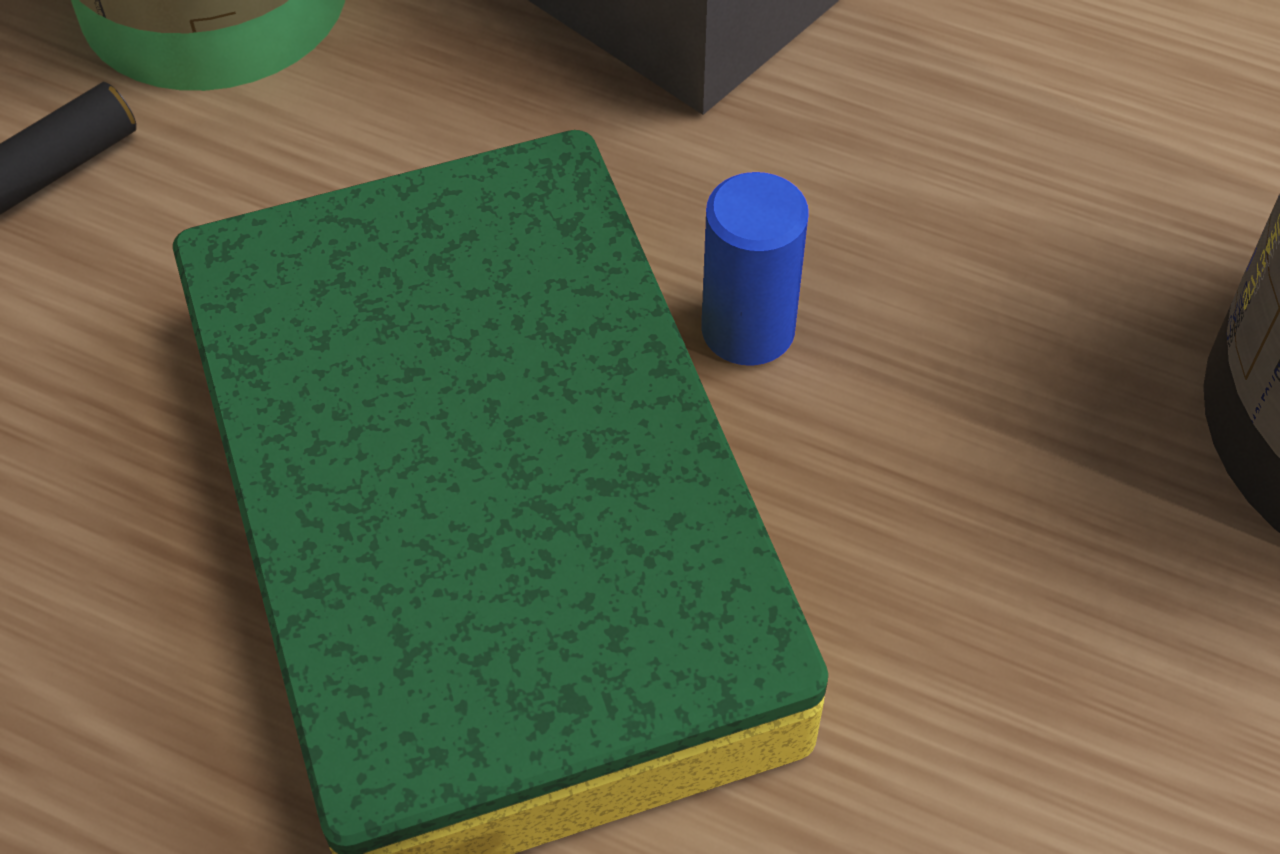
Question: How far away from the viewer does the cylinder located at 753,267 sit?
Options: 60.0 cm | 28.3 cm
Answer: 28.3 cm

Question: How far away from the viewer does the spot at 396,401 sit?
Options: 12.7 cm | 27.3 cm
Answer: 27.3 cm

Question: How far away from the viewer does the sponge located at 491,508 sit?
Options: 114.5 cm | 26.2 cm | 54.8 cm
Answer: 26.2 cm

